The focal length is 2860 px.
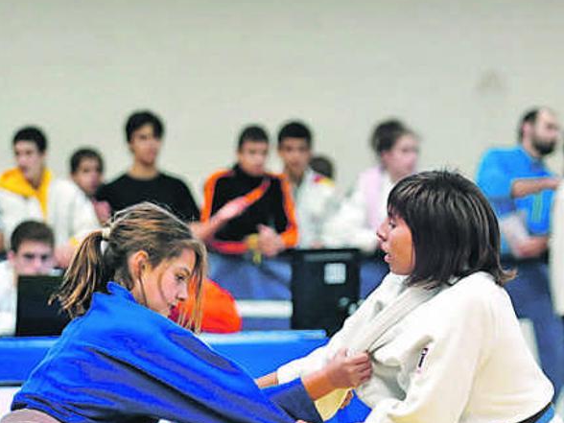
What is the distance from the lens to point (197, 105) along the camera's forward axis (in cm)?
2252

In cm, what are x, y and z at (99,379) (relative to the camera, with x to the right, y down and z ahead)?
(-45, 41, 701)

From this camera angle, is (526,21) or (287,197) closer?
(287,197)

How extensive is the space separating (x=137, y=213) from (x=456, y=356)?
97 centimetres

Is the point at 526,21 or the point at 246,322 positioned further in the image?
the point at 526,21

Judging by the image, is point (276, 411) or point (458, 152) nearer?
point (276, 411)

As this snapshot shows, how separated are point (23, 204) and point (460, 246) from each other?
8856mm

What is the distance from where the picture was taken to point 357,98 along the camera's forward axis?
22.9 meters

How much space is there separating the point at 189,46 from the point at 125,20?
569 millimetres

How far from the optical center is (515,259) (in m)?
15.2

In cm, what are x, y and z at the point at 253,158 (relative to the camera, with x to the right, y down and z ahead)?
(-15, -29, 1548)

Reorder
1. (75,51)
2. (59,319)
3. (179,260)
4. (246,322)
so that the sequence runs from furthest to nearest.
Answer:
(75,51)
(246,322)
(59,319)
(179,260)

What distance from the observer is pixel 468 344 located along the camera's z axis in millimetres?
7128

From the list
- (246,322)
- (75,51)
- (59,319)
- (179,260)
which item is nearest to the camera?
(179,260)

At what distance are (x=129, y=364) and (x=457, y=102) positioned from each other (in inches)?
633

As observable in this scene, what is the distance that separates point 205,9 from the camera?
73.5ft

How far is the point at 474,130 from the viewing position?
23024mm

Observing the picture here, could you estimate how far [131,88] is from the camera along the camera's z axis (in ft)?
73.0

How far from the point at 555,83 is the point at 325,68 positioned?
1991mm

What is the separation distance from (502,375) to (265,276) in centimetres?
757

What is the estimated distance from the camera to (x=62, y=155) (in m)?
21.8

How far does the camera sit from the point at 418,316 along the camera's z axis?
732cm

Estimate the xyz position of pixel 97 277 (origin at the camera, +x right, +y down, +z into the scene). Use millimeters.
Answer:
(-476, 171, 7377)
